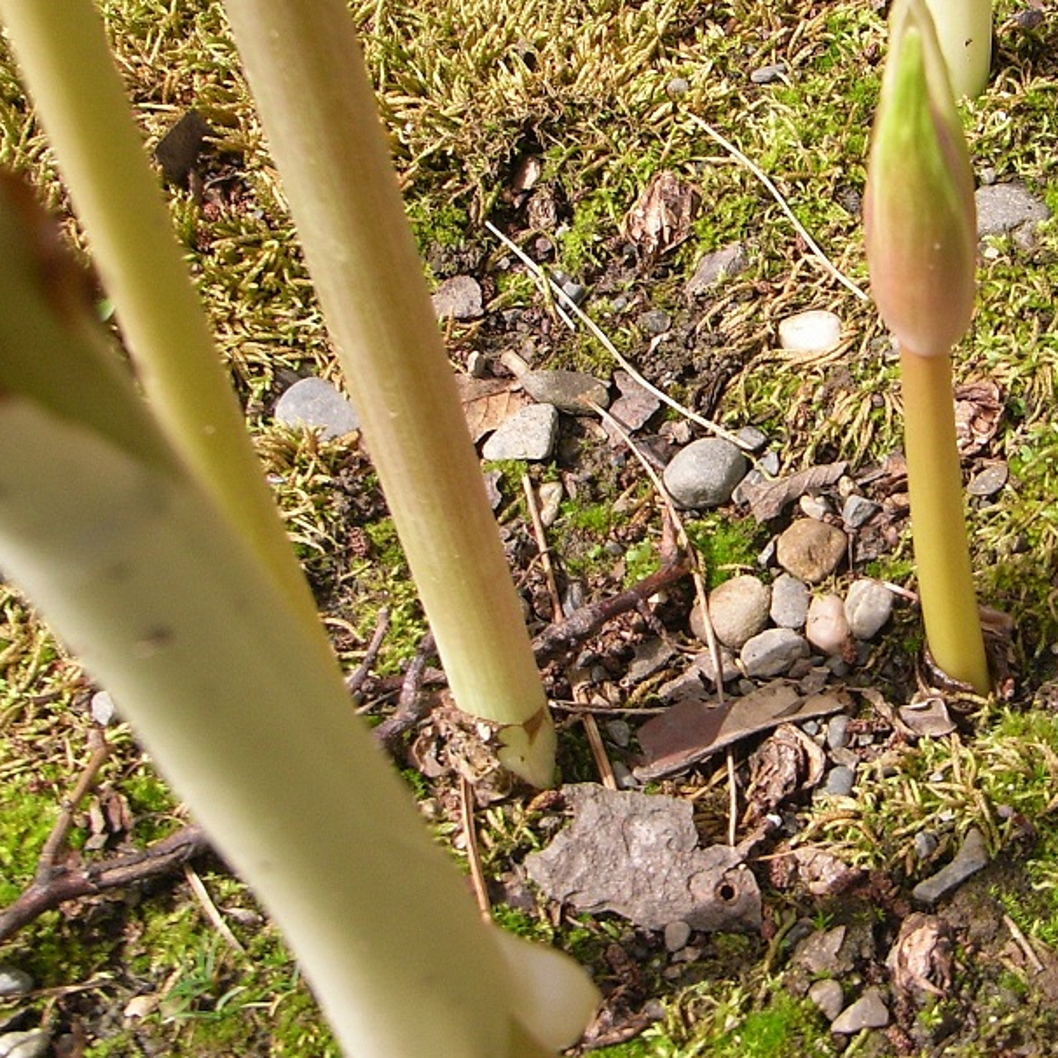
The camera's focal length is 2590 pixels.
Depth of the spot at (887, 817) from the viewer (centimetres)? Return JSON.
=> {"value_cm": 50.8}
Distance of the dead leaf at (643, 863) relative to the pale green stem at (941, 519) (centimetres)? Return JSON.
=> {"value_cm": 9.5}
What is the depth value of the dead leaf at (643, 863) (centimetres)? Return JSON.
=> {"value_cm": 50.4}
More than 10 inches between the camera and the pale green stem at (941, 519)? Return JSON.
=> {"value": true}
